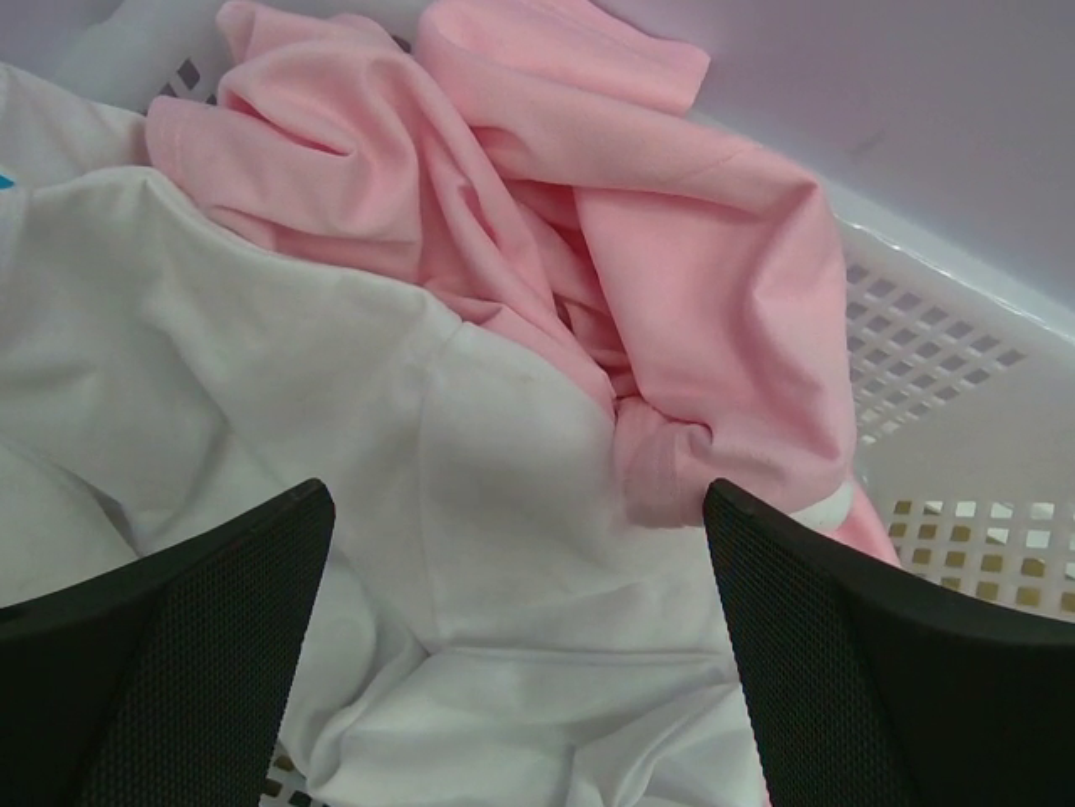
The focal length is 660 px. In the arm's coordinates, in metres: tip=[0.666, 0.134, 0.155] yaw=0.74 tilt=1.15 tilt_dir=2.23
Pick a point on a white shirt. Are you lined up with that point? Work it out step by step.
White shirt: at (336, 389)
Going straight down, the gripper lands at: (495, 513)
Error right in the picture ≈ -0.045 m
Error up in the picture ≈ 0.033 m
Picture right, in the arm's axes = (cos(yaw), sin(yaw)) = (cos(0.74), sin(0.74)) = (0.738, 0.674)
Picture up, in the arm's axes = (-sin(yaw), cos(yaw)) = (-0.674, 0.738)
Move = error right × picture right + error up × picture up = -0.045 × (0.738, 0.674) + 0.033 × (-0.674, 0.738) = (-0.055, -0.006) m
Target = tip + move = (0.666, 0.134) + (-0.055, -0.006) = (0.611, 0.128) m
Length of the move = √((-0.055)² + (-0.006)²) = 0.055 m
Lined up (within 0.02 m)? 0.055 ≥ 0.02, so no
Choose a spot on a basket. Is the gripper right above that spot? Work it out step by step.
Basket: at (949, 362)
Going straight down, the gripper lands at: (495, 513)
Error right in the picture ≈ 0.163 m
Error up in the picture ≈ 0.057 m
Picture right, in the arm's axes = (cos(yaw), sin(yaw)) = (cos(0.74), sin(0.74)) = (0.738, 0.674)
Picture up, in the arm's axes = (-sin(yaw), cos(yaw)) = (-0.674, 0.738)
Move = error right × picture right + error up × picture up = 0.163 × (0.738, 0.674) + 0.057 × (-0.674, 0.738) = (0.082, 0.152) m
Target = tip + move = (0.666, 0.134) + (0.082, 0.152) = (0.748, 0.286) m
Length of the move = √(0.082² + 0.152²) = 0.173 m
Lined up (within 0.02 m)? 0.173 ≥ 0.02, so no
